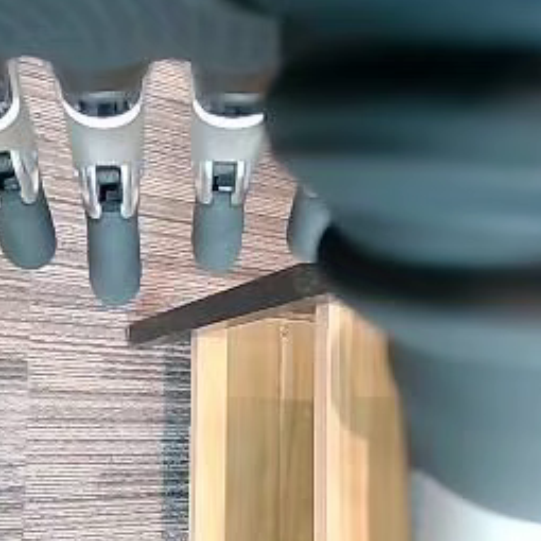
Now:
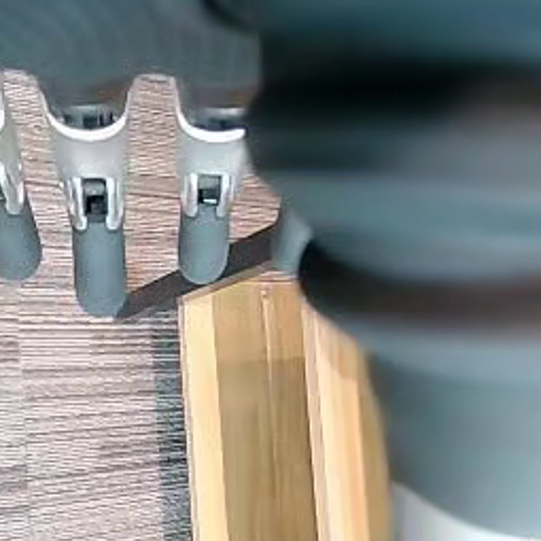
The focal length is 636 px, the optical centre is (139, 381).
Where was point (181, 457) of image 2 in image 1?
[183, 490]
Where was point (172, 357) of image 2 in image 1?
[183, 387]
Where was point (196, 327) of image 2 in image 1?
[209, 361]
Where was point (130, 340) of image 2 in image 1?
[142, 366]
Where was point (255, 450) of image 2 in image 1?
[260, 494]
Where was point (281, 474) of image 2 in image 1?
[285, 520]
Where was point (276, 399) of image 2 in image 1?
[286, 442]
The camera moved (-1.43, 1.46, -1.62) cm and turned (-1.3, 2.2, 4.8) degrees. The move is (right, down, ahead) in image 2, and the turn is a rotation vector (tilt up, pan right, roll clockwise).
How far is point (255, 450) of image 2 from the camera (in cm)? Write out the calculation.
Match in image 1: (260, 494)
Lens distortion: small
With the camera's turn undone = (260, 494) rotated by (1.3, -2.2, -4.8) degrees = (243, 469)
Shift in y = 469 − 450 = 19 px
Pixels from centre = 469 − 381 = 88 px
Depth = (focal length × move down − pixels from centre × move ahead) / shift = (636 × 1.46 − 88 × (-1.62)) / 19 = (928.56 − (-142.56)) / 19 = 1071.12 / 19 = 56.4 cm
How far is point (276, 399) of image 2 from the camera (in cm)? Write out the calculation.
Match in image 1: (286, 442)
Lens distortion: small
With the camera's turn undone = (286, 442) rotated by (1.3, -2.2, -4.8) degrees = (264, 416)
Shift in y = 416 − 399 = 17 px
Pixels from centre = 416 − 381 = 35 px
Depth = (focal length × move down − pixels from centre × move ahead) / shift = (636 × 1.46 − 35 × (-1.62)) / 17 = (928.56 − (-56.7)) / 17 = 985.26 / 17 = 58.0 cm
